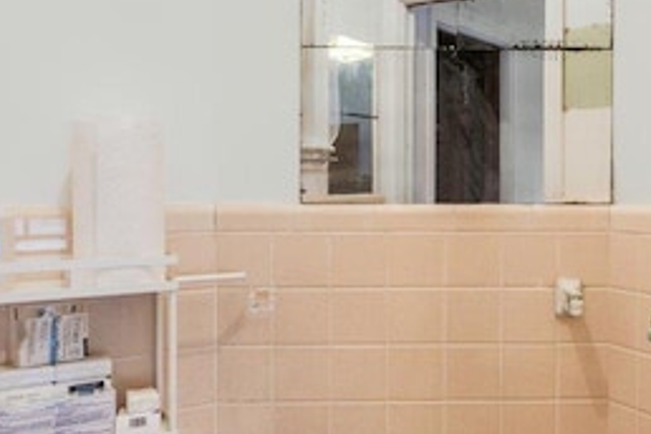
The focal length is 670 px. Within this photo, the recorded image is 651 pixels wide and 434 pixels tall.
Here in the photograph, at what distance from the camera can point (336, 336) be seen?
1.38 m

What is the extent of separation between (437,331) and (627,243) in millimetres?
424

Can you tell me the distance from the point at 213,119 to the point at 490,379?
0.77 meters

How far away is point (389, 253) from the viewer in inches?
53.5

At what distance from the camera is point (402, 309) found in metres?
1.36

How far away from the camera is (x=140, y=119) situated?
1282 millimetres

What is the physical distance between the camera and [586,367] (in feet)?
4.32

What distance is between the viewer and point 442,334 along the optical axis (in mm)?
1350

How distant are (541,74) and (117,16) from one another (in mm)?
834

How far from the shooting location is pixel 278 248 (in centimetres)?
139

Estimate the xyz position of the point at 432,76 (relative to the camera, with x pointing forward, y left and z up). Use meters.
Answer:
(1.34, -0.23, 0.28)

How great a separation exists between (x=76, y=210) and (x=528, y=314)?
2.83 feet

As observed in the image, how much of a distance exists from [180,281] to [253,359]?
0.76 ft

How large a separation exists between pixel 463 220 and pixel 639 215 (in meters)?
0.35

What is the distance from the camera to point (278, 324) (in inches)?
54.9

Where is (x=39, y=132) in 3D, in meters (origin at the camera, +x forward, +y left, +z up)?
(1.35, 0.50, 0.16)

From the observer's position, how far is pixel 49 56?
1357mm

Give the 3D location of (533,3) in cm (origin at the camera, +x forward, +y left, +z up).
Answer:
(131, -43, 44)
